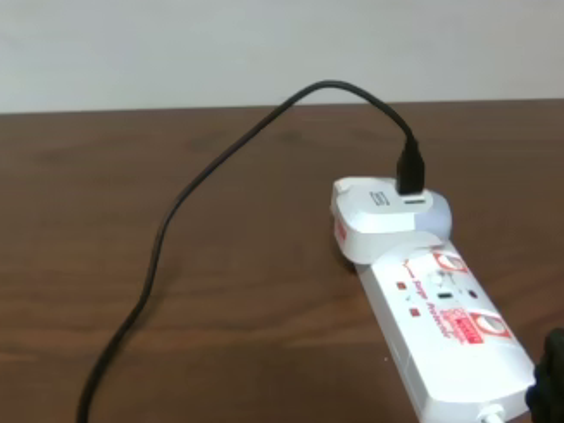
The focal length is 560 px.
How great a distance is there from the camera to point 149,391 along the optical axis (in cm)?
29.5

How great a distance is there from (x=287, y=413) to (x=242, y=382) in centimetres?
3.0

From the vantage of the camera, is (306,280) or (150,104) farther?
(150,104)

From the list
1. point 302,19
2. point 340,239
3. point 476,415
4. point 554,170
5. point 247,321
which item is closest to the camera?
point 476,415

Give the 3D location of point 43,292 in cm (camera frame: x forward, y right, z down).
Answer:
(35.4, -15.4, 5.2)

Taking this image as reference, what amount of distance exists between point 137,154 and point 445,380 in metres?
0.346

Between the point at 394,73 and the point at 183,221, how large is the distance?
325 mm

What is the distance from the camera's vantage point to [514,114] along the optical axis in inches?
24.58

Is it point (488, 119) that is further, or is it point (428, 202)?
point (488, 119)

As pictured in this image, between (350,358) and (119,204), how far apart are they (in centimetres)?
22.6

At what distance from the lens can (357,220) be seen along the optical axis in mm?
346

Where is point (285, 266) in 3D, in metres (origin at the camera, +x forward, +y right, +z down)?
(0.387, 0.002, 0.037)

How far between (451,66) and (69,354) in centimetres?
50.6

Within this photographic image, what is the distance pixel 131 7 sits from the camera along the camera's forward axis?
54.4 cm

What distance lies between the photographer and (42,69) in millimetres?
563

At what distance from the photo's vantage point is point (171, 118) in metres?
0.585

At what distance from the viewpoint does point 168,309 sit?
34.6cm

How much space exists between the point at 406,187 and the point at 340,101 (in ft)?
0.967

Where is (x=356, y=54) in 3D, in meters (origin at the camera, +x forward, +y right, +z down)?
(0.607, 0.079, -0.170)

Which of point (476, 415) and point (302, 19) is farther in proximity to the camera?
point (302, 19)

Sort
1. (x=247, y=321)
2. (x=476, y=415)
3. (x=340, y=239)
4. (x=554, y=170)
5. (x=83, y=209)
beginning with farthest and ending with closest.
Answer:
(x=554, y=170), (x=83, y=209), (x=340, y=239), (x=247, y=321), (x=476, y=415)

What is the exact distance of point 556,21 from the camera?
24.45 inches

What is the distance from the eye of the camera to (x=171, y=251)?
39.7 centimetres
